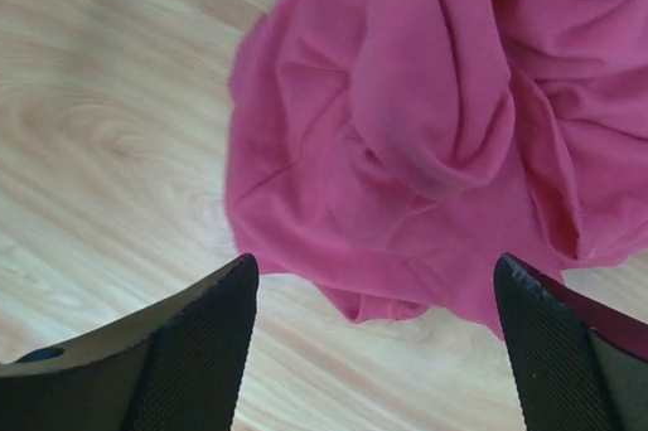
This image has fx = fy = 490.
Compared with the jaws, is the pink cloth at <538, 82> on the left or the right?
right

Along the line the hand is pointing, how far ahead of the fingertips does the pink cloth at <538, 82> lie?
6.8 cm

